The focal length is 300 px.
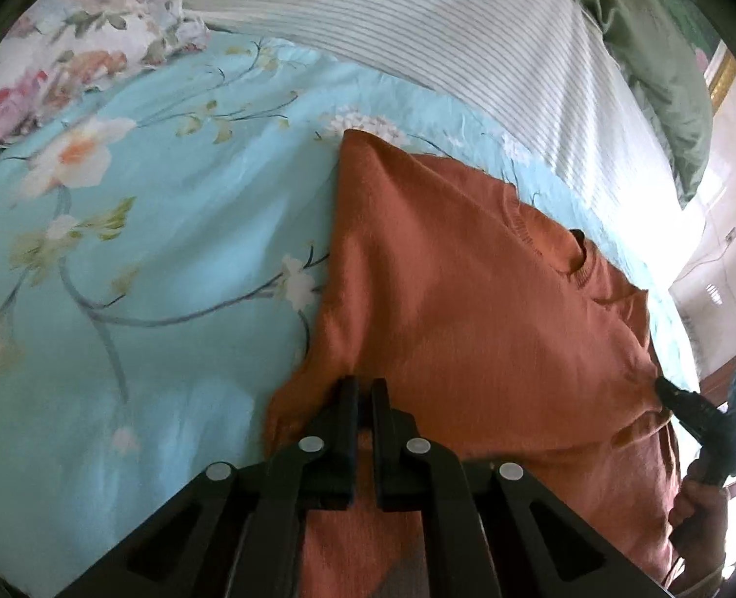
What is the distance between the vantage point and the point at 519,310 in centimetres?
17.4

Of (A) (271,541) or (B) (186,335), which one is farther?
(B) (186,335)

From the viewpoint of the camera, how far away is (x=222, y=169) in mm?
157

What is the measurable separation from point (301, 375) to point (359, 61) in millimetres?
374

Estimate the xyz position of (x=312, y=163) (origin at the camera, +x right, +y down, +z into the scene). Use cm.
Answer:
(-3.7, -9.2, 18.7)

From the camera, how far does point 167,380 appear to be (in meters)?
0.097

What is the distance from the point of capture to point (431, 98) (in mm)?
304

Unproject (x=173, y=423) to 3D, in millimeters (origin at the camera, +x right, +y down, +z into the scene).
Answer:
(-73, 46, 90)

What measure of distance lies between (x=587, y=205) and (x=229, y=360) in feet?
1.925

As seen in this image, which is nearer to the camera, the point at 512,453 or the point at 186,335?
the point at 186,335

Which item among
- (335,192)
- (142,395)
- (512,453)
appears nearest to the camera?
(142,395)

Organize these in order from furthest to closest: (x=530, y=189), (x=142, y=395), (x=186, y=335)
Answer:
(x=530, y=189) → (x=186, y=335) → (x=142, y=395)

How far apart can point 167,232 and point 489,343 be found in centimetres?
17.8

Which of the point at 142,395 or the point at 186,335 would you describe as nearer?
the point at 142,395

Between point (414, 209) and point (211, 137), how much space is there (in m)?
0.146

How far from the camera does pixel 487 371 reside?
0.466ft

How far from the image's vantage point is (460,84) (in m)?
0.308

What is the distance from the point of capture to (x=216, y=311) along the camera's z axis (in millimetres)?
120

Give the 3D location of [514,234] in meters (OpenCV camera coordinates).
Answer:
(0.113, -0.050, 0.211)

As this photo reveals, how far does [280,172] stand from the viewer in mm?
173

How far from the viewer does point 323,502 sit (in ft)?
0.204

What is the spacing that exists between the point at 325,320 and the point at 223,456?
6.9 centimetres

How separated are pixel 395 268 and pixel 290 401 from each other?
0.256 ft
